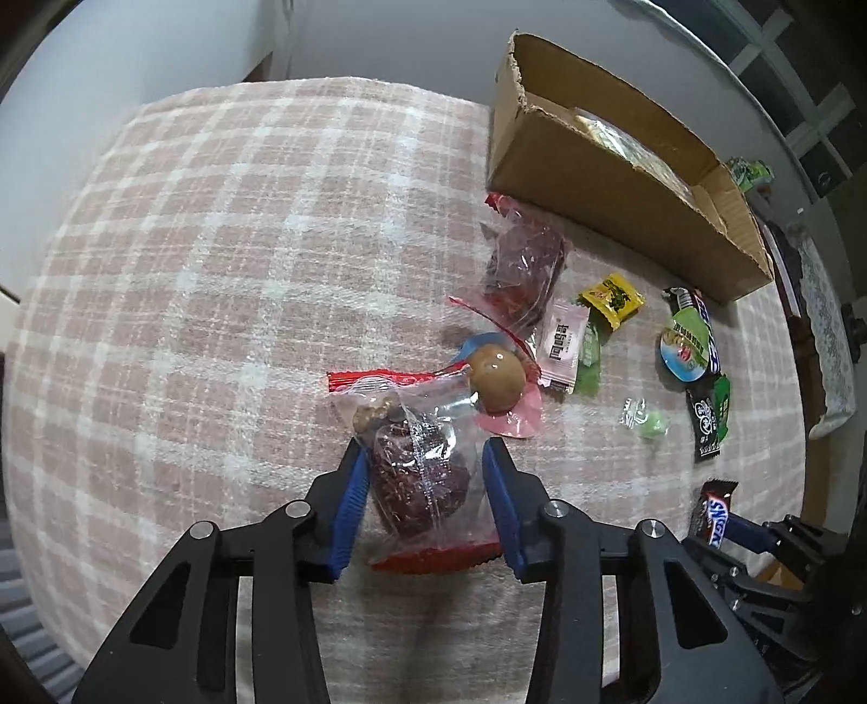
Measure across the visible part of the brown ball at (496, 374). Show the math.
Actual span ~ 2.9 cm
Edges: (481, 346), (513, 406)
Span in pixels = sqrt((513 - 481)**2 + (406 - 346)**2) = 68 px
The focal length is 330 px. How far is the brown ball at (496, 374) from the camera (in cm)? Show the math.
Distance = focal length * actual span / span in pixels = 330 * 2.9 / 68 = 14.1 cm
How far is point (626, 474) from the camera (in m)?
0.15
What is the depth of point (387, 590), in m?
0.11
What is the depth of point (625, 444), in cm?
15.1
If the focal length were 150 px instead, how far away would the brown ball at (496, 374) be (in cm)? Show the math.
Distance = focal length * actual span / span in pixels = 150 * 2.9 / 68 = 6.4 cm
